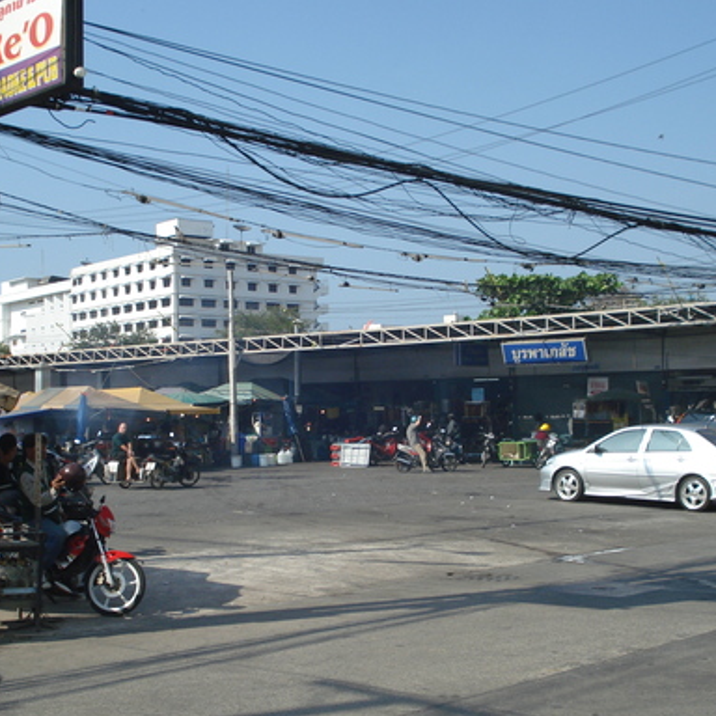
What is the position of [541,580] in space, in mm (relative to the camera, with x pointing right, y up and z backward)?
(2034, -2470, -11321)

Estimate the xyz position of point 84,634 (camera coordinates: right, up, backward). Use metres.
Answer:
(-2.39, -2.42, -8.81)

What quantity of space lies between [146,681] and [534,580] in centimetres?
557

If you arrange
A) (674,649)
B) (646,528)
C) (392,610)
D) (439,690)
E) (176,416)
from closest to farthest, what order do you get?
(439,690), (674,649), (392,610), (646,528), (176,416)

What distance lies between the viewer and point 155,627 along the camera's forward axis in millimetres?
9067

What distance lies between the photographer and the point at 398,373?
141 feet

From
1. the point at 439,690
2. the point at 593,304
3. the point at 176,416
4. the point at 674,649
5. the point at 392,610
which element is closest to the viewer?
the point at 439,690

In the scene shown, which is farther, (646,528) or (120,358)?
(120,358)

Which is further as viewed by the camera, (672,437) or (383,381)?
(383,381)

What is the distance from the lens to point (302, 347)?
3997 cm

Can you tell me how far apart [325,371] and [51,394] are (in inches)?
583

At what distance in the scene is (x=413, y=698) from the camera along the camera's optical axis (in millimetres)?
6375

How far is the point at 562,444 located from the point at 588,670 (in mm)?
26274

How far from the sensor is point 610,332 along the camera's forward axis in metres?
33.8

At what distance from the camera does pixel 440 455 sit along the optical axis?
32555 mm

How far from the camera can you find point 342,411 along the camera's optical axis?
45.2 meters

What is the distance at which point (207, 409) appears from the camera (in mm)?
36915

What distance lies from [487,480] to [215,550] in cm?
1469

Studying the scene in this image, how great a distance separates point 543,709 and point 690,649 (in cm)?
212

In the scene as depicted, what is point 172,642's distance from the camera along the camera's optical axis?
8.35m

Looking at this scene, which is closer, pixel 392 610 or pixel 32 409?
pixel 392 610

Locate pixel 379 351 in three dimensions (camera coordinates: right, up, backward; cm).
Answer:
(90, 27, -4336)

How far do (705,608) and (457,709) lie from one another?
4165 millimetres
